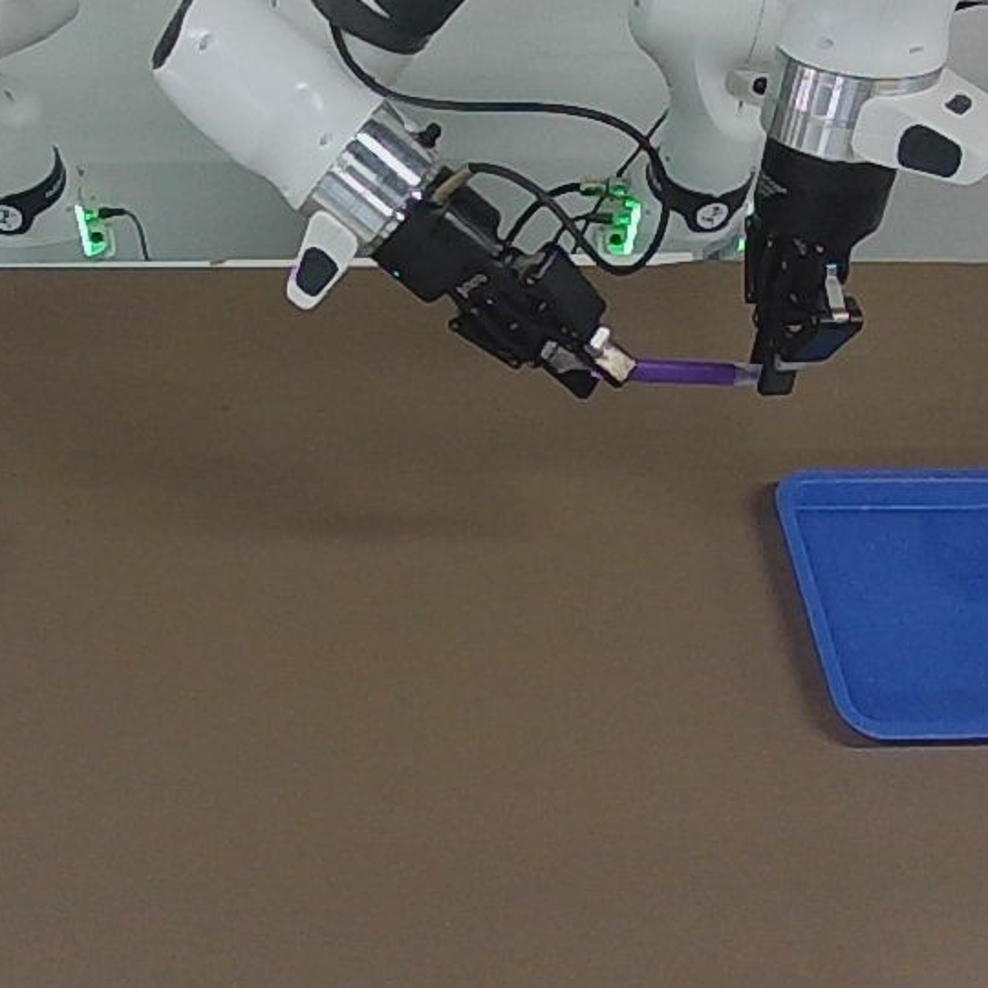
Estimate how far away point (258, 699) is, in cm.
94.4
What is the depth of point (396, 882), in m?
0.860
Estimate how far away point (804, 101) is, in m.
0.601
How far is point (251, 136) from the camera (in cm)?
66.3
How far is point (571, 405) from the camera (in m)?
1.136
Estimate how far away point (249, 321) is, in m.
1.194
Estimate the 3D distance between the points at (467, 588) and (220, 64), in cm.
52.5
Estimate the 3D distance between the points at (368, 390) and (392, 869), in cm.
48.0
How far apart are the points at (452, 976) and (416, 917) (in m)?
0.048
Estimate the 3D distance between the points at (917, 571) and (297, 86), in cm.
72.3
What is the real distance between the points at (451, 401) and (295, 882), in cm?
49.6
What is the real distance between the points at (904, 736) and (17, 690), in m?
0.730
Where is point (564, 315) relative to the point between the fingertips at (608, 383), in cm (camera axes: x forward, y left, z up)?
-6.5, 4.0, 3.5
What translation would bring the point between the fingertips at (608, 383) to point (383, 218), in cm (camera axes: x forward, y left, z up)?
-6.9, 15.0, 9.3
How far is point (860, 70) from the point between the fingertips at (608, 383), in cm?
24.0
